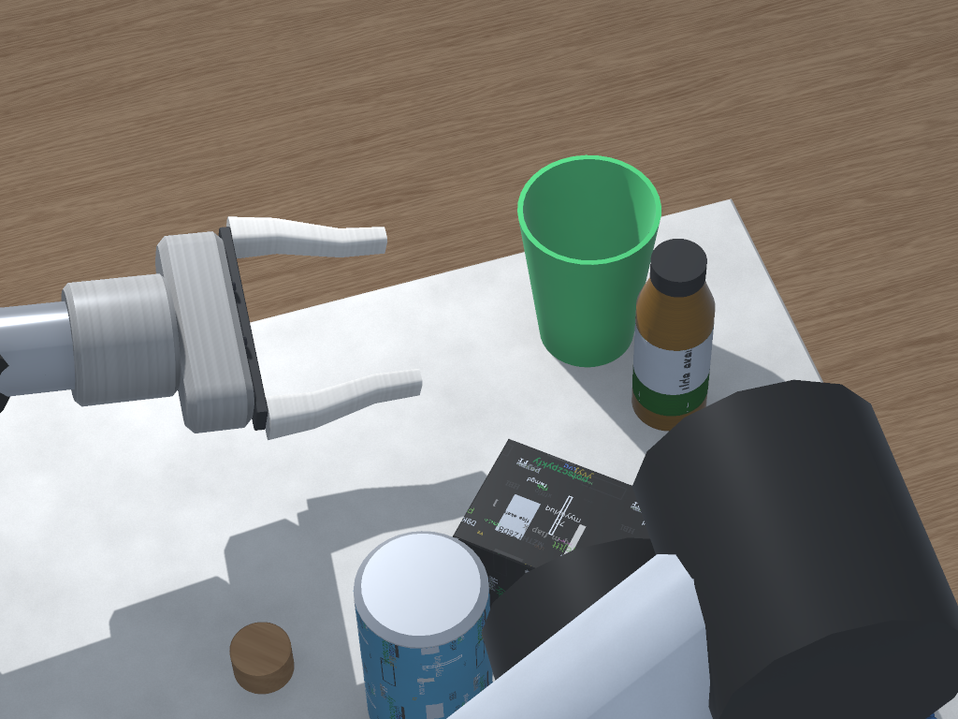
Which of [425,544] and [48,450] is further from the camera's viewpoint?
[48,450]

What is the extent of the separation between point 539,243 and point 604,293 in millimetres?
48

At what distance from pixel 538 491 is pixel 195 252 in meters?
0.219

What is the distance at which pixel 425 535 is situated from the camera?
1162 mm

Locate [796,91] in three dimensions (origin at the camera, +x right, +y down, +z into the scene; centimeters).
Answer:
(35.0, -29.5, 260.0)

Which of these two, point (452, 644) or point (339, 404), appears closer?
point (452, 644)

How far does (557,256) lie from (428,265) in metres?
1.185

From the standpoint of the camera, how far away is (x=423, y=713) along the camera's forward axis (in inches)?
46.50

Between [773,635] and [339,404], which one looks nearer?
[773,635]

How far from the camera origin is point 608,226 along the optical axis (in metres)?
1.359

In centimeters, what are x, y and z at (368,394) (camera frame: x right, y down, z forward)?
(-5.7, 1.8, 122.2)

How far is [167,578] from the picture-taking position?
1.294m

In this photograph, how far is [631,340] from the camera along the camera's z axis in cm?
137.8

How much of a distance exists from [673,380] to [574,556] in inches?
11.25

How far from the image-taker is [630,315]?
4.411ft

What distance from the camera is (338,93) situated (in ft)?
8.578

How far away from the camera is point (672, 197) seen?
98.91 inches
